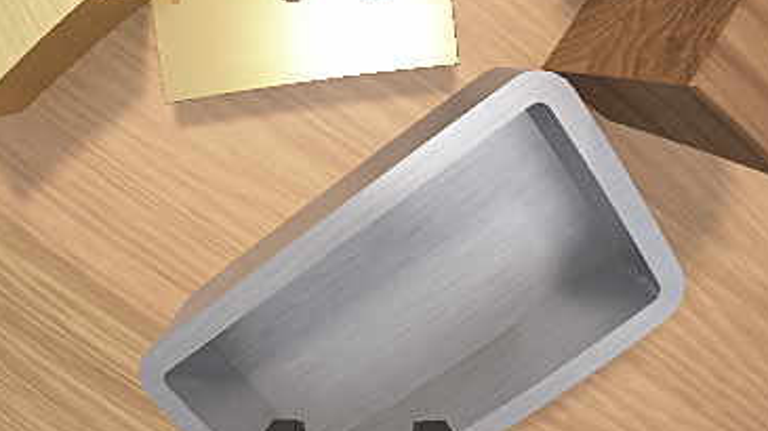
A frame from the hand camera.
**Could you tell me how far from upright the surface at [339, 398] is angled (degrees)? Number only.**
90

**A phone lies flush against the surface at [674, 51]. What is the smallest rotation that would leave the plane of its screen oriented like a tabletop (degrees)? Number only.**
90

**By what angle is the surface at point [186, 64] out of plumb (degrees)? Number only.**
90

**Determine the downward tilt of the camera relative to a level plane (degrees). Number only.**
75

